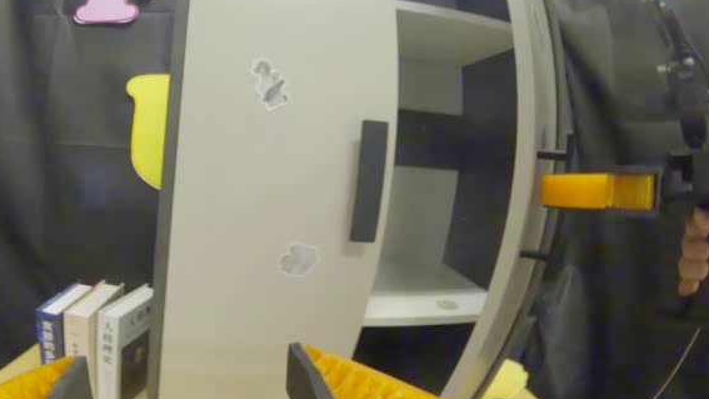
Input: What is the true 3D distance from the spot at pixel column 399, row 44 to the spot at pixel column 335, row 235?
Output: 422 mm.
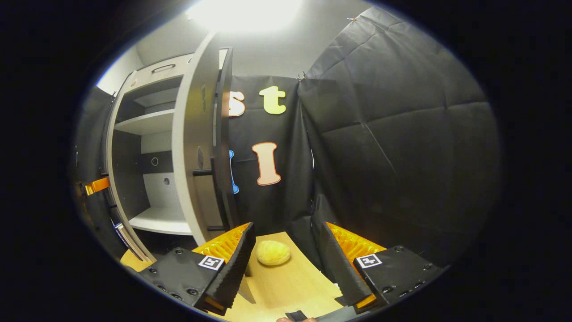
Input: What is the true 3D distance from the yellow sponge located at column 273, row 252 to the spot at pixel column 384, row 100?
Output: 810 mm.
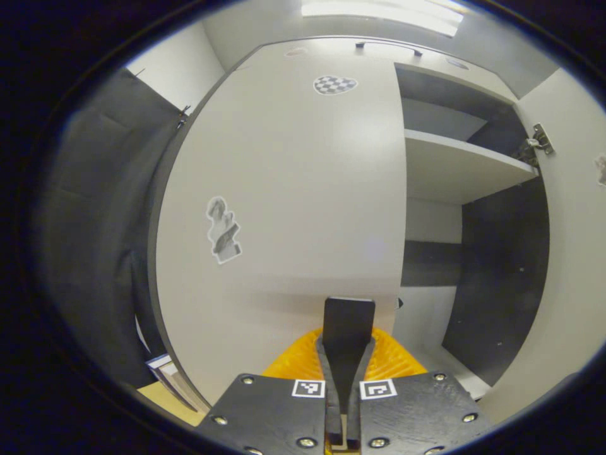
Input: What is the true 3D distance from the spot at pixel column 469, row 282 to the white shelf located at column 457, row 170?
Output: 314 mm.
